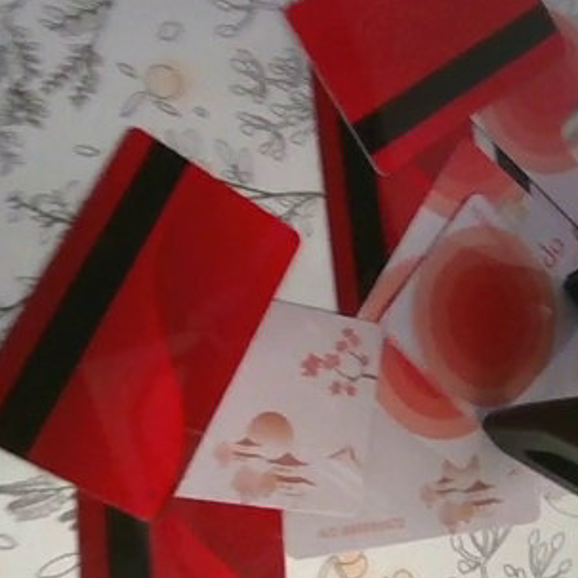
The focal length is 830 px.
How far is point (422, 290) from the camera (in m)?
0.24
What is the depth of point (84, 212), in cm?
20.1
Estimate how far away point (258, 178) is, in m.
0.22
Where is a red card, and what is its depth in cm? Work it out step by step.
Pixel: (113, 367)
Endpoints: (55, 473), (221, 183)
Size in the image = sqrt((221 - 55)^2 + (473 - 183)^2) = 334 px
Actual size ≈ 8.4 cm
Distance = focal length * actual size / size in the image = 830 * 8.4 / 334 = 20.9 cm
